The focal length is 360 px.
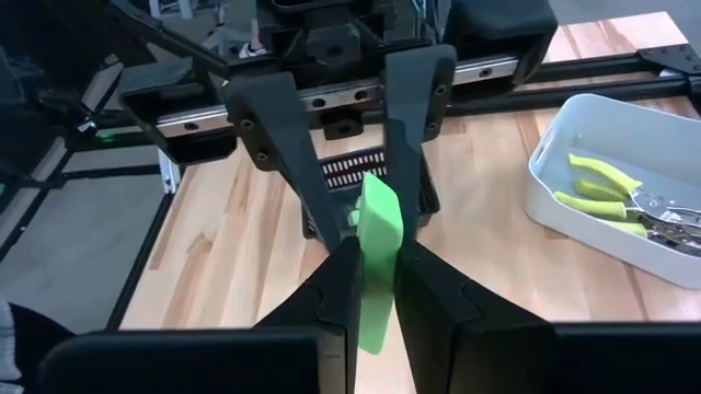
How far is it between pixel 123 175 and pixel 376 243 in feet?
7.252

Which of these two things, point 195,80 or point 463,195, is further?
point 463,195

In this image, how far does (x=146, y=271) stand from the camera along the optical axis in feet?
1.604

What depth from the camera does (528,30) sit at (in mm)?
145

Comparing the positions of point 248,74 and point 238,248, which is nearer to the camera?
point 248,74

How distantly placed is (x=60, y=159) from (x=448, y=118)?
2486 mm

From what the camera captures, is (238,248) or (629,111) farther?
(238,248)

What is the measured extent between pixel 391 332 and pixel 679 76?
1.596 ft

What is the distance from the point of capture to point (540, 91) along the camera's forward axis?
0.497 m

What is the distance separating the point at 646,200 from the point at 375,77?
0.355 metres

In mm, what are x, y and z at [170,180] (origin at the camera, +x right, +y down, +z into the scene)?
(-287, -26, 569)

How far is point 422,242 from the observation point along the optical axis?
42.6cm

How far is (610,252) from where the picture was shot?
363mm

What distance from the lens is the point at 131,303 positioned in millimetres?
465

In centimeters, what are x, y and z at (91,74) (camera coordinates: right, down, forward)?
(-191.8, -90.1, 261.9)

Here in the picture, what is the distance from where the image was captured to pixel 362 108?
18.1 cm

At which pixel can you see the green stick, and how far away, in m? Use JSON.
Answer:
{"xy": [376, 287], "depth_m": 0.102}

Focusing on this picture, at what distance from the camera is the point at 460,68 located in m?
0.166
